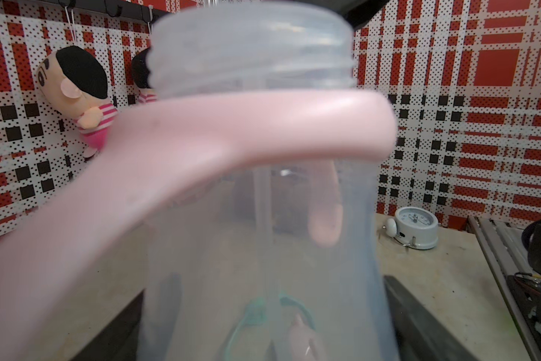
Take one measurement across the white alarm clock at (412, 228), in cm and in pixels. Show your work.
True size ~ 8.8 cm
Edge pixels: (408, 246), (418, 207)
Size in pixels = sqrt((418 - 408)**2 + (246 - 207)**2) = 40 px
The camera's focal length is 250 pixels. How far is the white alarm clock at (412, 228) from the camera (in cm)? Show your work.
Distance = focal length * true size / size in pixels = 250 * 8.8 / 40 = 55.0 cm
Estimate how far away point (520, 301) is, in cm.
37.4
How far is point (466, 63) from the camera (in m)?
0.553
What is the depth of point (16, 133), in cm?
43.2
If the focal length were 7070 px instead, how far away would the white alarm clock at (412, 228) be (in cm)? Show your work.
Distance = focal length * true size / size in pixels = 7070 * 8.8 / 40 = 1555.4 cm
